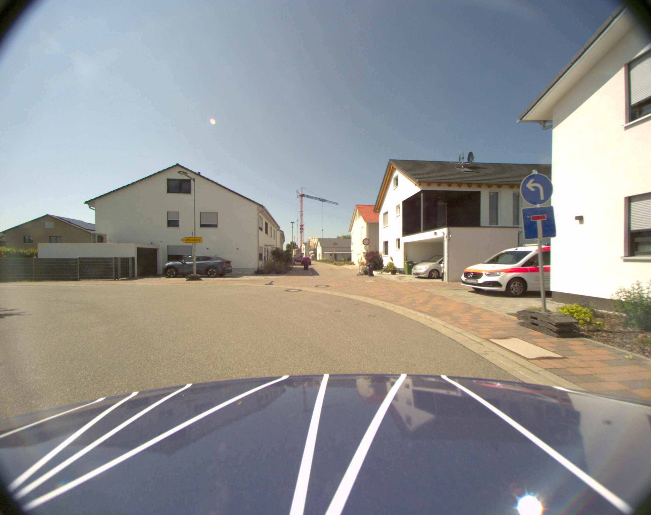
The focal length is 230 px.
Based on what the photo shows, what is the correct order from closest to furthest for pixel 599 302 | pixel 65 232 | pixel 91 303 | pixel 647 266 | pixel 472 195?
1. pixel 647 266
2. pixel 599 302
3. pixel 91 303
4. pixel 472 195
5. pixel 65 232

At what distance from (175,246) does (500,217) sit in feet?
82.2

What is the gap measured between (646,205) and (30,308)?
695 inches

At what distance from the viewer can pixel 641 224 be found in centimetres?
498

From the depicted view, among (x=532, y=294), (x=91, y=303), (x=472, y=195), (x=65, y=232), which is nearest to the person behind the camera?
(x=532, y=294)

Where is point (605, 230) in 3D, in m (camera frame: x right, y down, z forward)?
(6.70, -0.72, 5.49)

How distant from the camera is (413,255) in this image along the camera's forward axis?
18.6 metres

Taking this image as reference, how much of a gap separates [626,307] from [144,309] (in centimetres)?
1212

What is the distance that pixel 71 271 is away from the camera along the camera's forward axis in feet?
46.8

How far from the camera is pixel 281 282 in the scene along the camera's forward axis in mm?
14158

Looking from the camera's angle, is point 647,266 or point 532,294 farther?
point 532,294

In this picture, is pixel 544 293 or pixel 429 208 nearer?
pixel 544 293

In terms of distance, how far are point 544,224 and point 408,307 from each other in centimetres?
390

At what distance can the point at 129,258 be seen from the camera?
51.4 feet

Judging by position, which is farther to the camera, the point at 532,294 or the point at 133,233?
the point at 133,233

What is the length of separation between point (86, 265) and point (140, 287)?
523cm

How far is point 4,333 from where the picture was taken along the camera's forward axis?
5394 mm

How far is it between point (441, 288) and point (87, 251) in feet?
73.9

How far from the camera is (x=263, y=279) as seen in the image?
15.9 m

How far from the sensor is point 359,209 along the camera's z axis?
3295 cm

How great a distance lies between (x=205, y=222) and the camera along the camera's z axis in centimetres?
1939

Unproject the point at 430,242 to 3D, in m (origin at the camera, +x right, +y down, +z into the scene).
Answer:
(7.57, -1.30, 16.72)

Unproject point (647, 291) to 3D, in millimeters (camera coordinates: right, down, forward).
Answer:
(6737, 663, 4810)
